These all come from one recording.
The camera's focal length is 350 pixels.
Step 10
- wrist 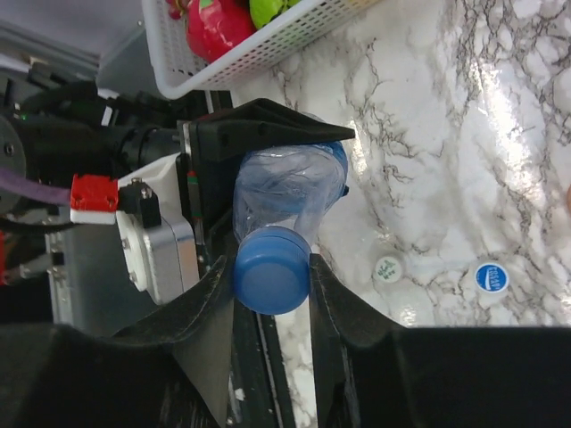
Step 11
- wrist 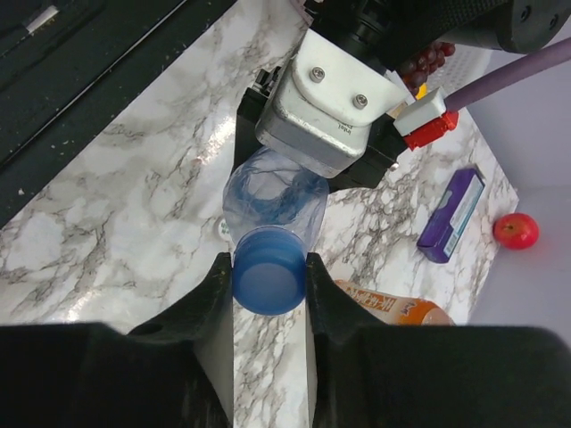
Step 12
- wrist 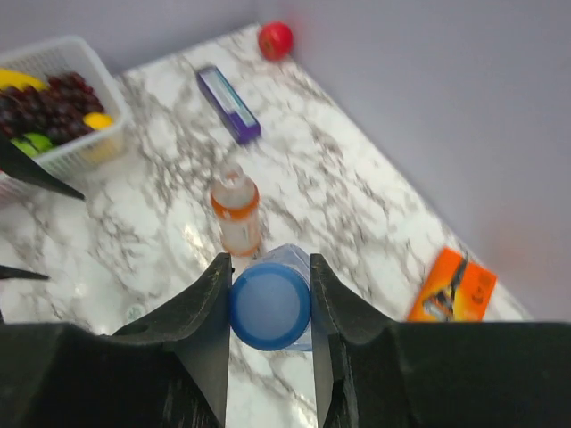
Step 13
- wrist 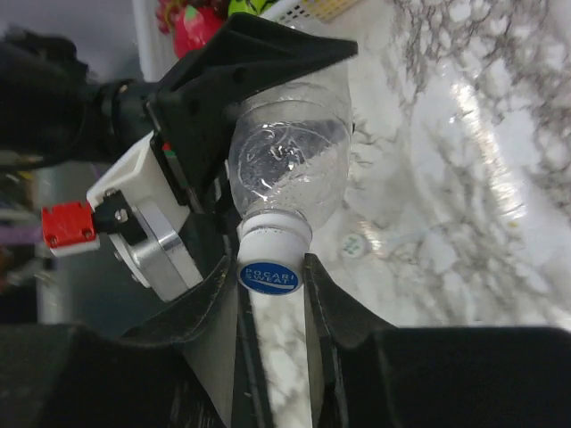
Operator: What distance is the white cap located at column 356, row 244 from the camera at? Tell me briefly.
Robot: 41.8 cm, roughly.
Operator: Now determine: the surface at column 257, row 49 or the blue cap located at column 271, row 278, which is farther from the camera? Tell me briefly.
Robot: The more distant is the surface at column 257, row 49.
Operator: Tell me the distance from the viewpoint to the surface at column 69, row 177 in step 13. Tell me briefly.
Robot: 81.4 cm.
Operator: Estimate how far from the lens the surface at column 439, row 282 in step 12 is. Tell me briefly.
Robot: It's 57.6 cm away.
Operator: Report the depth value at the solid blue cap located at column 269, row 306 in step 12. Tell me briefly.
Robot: It's 12.2 cm away.
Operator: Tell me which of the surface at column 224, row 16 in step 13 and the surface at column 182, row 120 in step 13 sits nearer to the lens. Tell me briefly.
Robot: Closer: the surface at column 182, row 120 in step 13
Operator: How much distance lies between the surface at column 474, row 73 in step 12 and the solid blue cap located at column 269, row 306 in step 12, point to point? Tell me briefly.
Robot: Roughly 47.2 cm.
